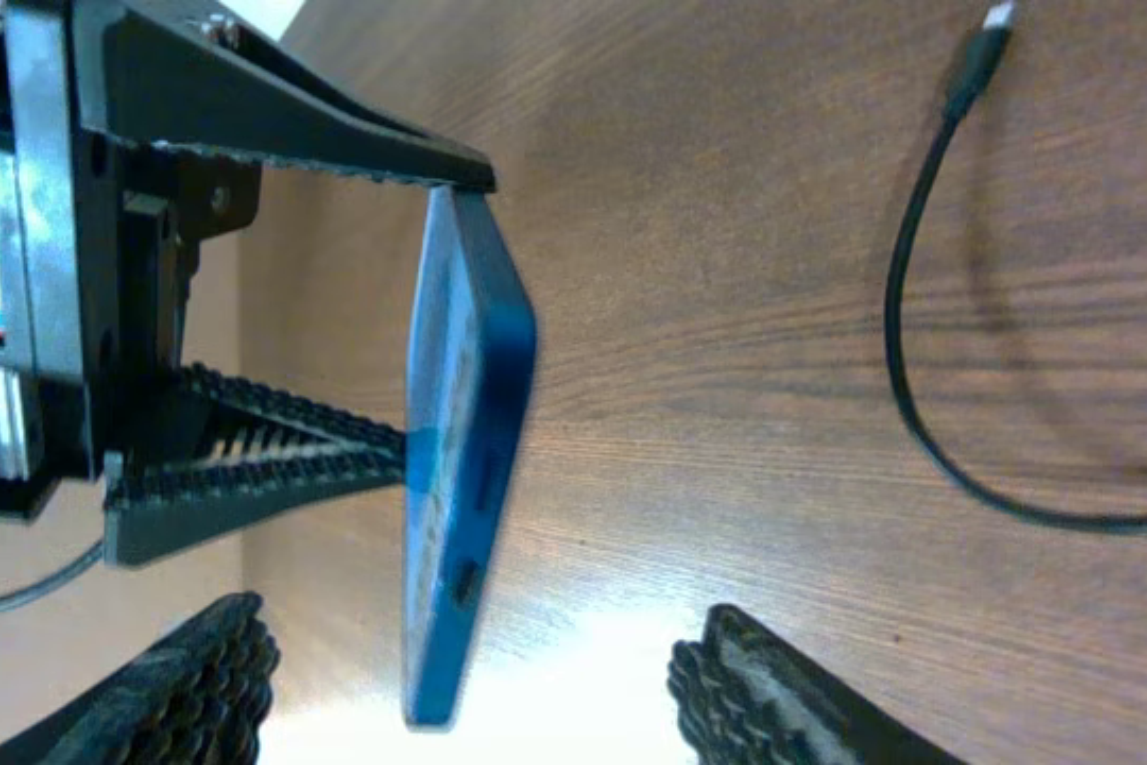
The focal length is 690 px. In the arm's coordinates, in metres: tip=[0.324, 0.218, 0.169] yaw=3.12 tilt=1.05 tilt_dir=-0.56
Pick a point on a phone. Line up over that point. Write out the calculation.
Phone: at (474, 326)
Going straight down, the gripper lands at: (1003, 518)
Gap right in the picture: about 0.006 m, ignoring height (the point only appears left of the landing spot because of the viewpoint)
Gap up in the picture: about 0.042 m
Picture right, in the arm's axes = (cos(yaw), sin(yaw)) = (cos(3.12), sin(3.12)) = (-1.000, 0.022)
Picture up, in the arm's axes = (-sin(yaw), cos(yaw)) = (-0.022, -1.000)
Move = gap right * picture right + gap up * picture up = 0.006 * (-1.000, 0.022) + 0.042 * (-0.022, -1.000) = (-0.007, -0.042) m
Goal = tip + move = (0.324, 0.218) + (-0.007, -0.042) = (0.317, 0.176) m
Distance to move = sqrt((-0.007)^2 + (-0.042)^2) = 0.043 m
Lined up already (within 0.02 m)? 0.043 >= 0.02, so no
